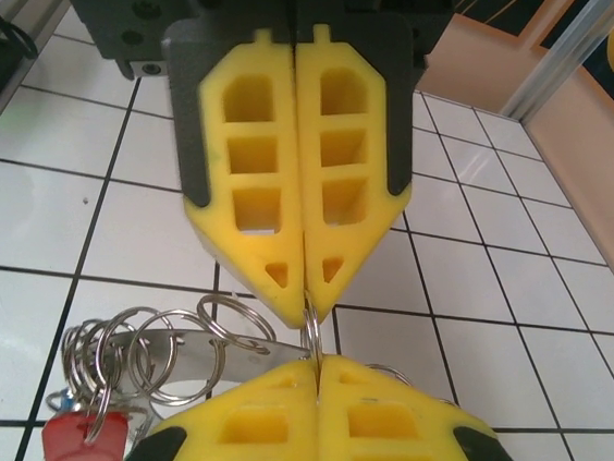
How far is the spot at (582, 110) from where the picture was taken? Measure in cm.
About 67.5 centimetres from the camera.

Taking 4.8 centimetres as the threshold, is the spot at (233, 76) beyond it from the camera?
yep

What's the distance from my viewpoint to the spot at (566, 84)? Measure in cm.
Depth: 71.1 centimetres.

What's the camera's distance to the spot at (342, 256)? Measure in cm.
Around 9.8 centimetres.

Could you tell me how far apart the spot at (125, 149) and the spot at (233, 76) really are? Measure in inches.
approx 13.7 inches

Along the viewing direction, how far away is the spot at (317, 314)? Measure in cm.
I'd estimate 9.8 centimetres.

